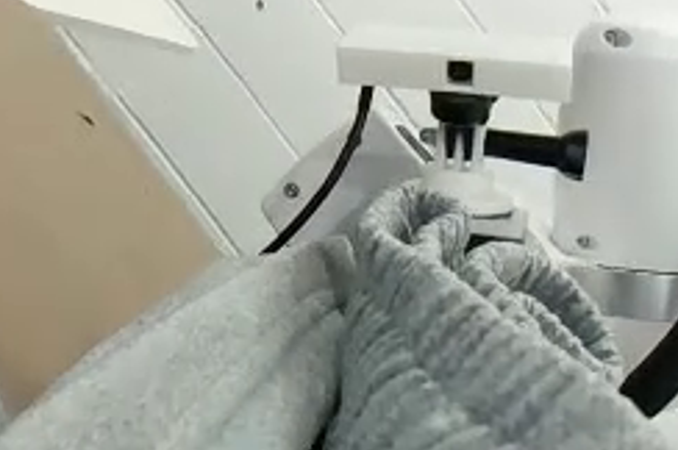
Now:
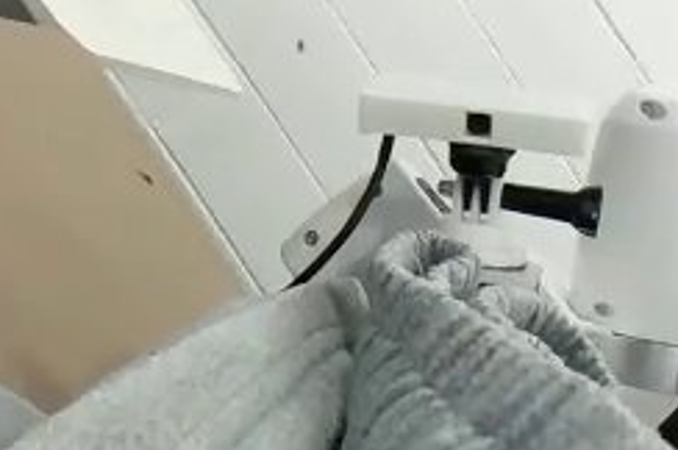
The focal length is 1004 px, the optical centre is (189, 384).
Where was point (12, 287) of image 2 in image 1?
out of view
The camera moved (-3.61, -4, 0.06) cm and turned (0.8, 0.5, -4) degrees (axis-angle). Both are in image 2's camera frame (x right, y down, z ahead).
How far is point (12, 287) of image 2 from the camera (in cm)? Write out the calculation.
In image 1: out of view, so can't triangulate
Depth by eye ≈ 45.0 cm
